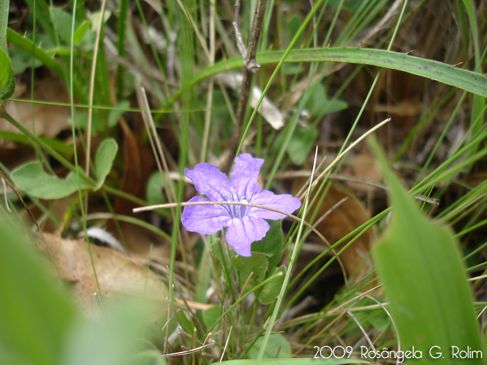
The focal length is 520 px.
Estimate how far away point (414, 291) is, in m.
0.12
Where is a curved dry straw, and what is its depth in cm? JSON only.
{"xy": [251, 205], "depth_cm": 14.6}
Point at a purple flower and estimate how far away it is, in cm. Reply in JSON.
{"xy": [234, 215], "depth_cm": 16.5}
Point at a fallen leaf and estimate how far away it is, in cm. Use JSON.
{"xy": [106, 272], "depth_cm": 18.8}
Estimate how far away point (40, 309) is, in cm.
10.5
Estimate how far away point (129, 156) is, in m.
0.22
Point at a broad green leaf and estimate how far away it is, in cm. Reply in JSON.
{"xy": [425, 280], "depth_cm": 11.6}
